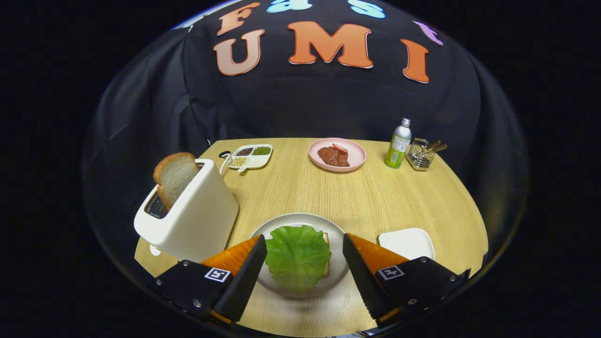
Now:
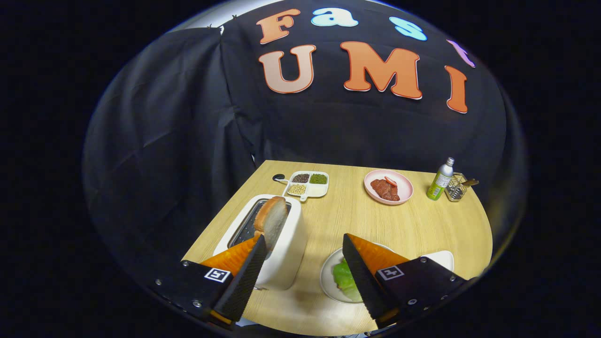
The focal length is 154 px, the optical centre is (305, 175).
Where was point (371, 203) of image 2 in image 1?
[316, 171]
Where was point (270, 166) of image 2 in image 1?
[219, 145]
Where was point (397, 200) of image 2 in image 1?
[346, 166]
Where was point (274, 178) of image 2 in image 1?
[220, 155]
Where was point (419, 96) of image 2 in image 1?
[370, 65]
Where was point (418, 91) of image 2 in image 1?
[368, 60]
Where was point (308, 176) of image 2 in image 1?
[252, 149]
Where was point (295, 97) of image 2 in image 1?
[244, 78]
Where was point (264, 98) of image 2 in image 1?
[218, 83]
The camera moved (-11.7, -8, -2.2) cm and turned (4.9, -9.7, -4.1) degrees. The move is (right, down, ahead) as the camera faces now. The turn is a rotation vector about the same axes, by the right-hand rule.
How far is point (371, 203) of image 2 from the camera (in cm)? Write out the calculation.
In image 1: (316, 171)
Lens distortion: too large to triangulate
Estimated depth: about 50.1 cm
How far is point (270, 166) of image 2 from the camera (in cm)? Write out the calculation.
In image 1: (219, 145)
Lens distortion: too large to triangulate
Estimated depth: about 77.4 cm
